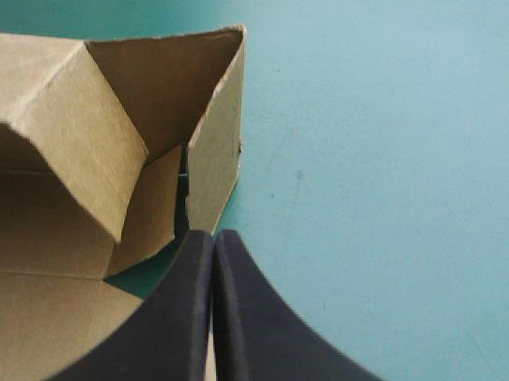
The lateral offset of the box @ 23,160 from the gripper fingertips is 16.2cm left.
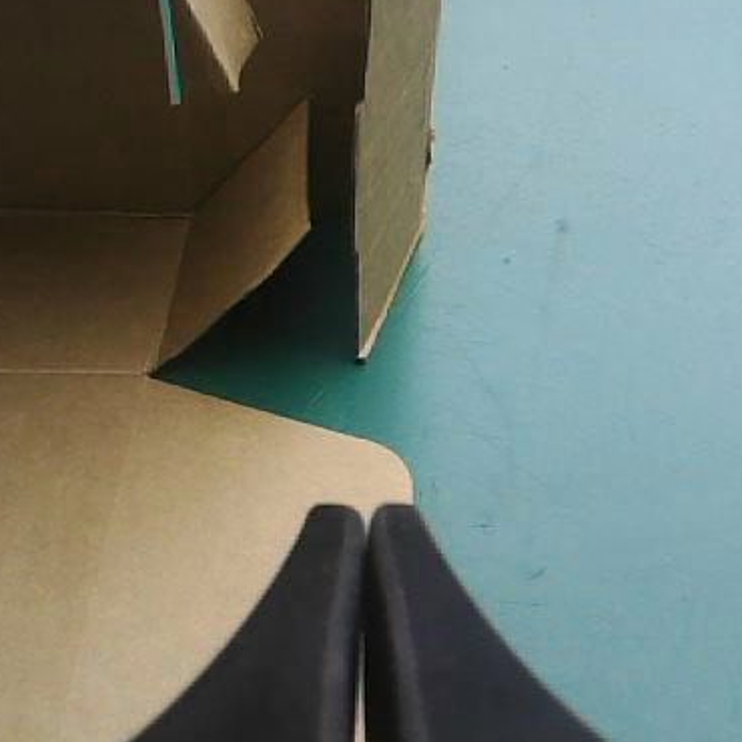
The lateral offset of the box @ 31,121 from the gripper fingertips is 12.5cm left.
